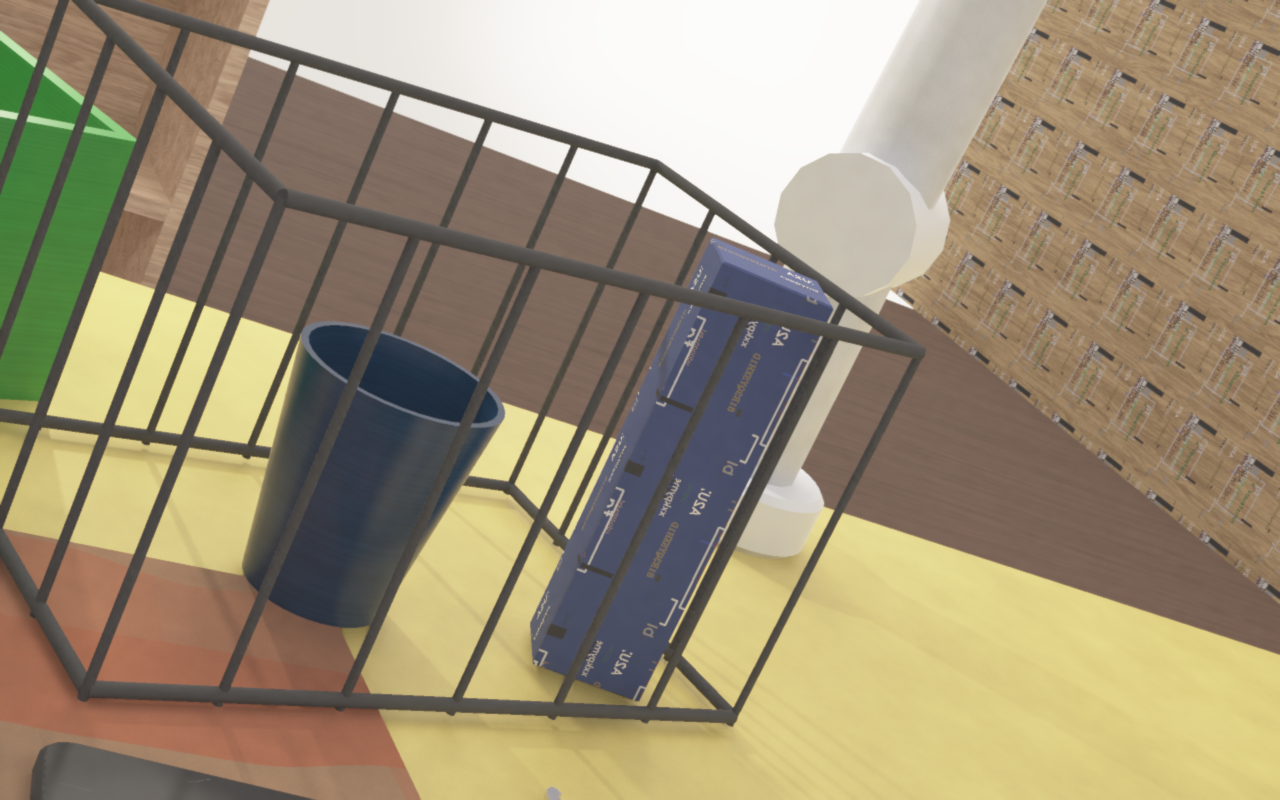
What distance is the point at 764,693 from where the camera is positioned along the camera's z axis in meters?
0.850

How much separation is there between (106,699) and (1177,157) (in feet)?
15.825

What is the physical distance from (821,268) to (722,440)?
24.6 cm

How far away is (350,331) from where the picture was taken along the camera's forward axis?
0.747 meters

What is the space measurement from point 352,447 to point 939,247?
1.403 feet

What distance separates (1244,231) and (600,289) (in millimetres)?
4247

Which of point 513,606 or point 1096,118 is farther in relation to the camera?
point 1096,118

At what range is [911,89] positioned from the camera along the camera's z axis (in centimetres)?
95.4

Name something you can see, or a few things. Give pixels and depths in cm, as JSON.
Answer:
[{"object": "cup", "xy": [360, 469], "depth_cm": 69.5}]

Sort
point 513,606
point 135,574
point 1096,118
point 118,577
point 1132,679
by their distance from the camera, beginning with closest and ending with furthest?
point 135,574 → point 118,577 → point 513,606 → point 1132,679 → point 1096,118

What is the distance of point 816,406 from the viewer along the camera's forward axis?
3.296ft

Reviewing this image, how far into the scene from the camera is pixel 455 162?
4.993 meters

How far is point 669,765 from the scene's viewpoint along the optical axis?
74.6 centimetres

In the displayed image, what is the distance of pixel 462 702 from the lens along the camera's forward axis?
2.303 ft

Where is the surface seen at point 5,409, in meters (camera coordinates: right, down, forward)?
(-0.252, 0.004, 0.761)

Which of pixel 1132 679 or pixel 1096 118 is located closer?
pixel 1132 679

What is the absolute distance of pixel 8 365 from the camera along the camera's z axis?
782 mm

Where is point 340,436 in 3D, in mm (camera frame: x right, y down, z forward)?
(-108, 13, 692)
